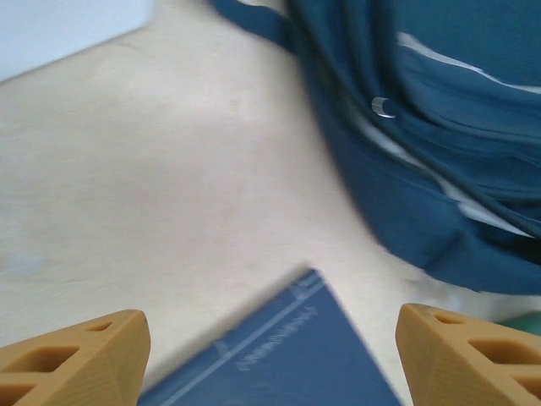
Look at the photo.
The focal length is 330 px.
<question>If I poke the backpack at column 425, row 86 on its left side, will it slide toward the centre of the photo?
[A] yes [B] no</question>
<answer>[B]</answer>
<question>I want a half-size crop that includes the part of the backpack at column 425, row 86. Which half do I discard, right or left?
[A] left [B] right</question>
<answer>[A]</answer>
